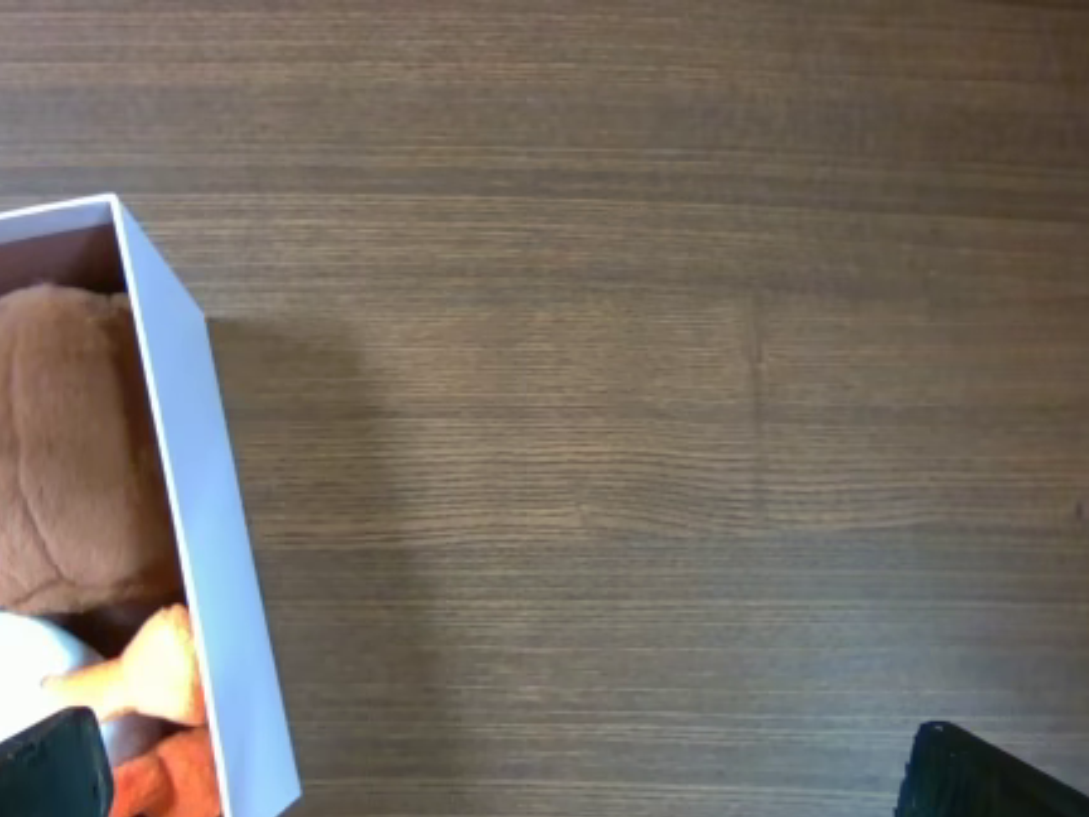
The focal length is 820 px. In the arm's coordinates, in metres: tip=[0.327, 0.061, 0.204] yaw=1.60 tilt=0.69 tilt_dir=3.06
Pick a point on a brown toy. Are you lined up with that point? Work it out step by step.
Brown toy: pixel (54, 437)
Where the gripper would land if lowered vertically: (465, 693)
Offset right in the image ≈ -0.122 m
Offset up in the image ≈ 0.072 m
Image right, in the arm's axes = (cos(yaw), sin(yaw)) = (cos(1.60), sin(1.60)) = (-0.029, 1.000)
Image up, in the arm's axes = (-sin(yaw), cos(yaw)) = (-1.000, -0.029)
Move = offset right × image right + offset up × image up = -0.122 × (-0.029, 1.000) + 0.072 × (-1.000, -0.029) = (-0.068, -0.124) m
Target = tip + move = (0.327, 0.061) + (-0.068, -0.124) = (0.259, -0.063) m
Distance to move = √((-0.068)² + (-0.124)²) = 0.141 m
Lined up (within 0.02 m)? 0.141 ≥ 0.02, so no
